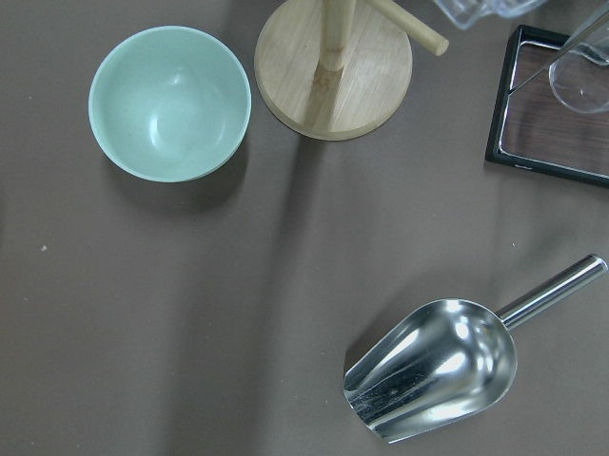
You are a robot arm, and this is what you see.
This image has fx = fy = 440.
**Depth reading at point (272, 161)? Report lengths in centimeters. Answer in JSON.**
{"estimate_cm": 41.8}

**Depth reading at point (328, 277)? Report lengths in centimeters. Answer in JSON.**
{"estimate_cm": 40.8}

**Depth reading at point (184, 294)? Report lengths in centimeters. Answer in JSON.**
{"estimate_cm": 40.6}

